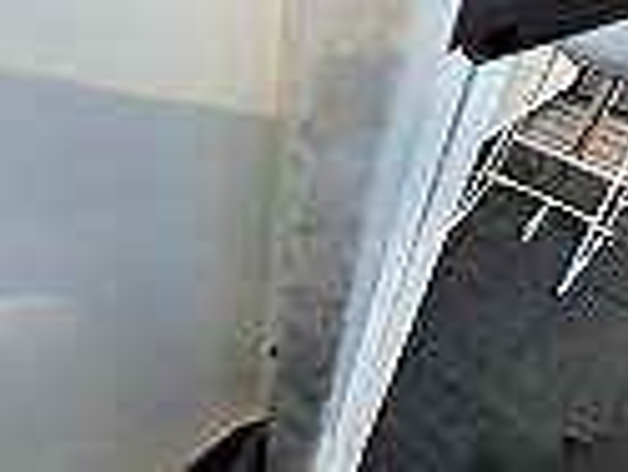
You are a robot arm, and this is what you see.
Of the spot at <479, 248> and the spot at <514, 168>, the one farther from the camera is the spot at <514, 168>.
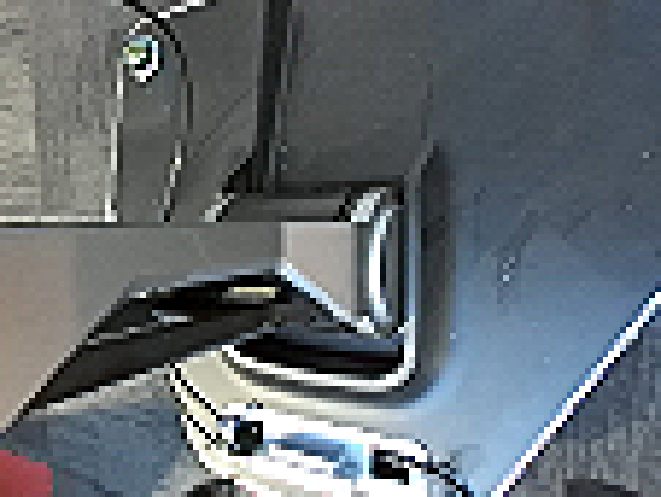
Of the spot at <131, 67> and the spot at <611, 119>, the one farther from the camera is the spot at <131, 67>.
